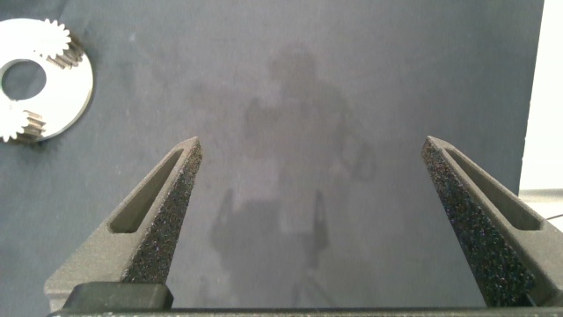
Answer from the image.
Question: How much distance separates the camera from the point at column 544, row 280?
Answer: Looks like 6.4 cm.

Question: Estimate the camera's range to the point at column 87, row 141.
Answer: 32.1 cm.

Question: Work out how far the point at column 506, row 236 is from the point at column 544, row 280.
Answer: My estimate is 1.3 cm.

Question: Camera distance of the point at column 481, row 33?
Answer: About 39.6 cm.

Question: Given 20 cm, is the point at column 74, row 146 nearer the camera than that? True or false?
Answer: false

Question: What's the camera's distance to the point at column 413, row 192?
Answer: 35.7 cm or so.

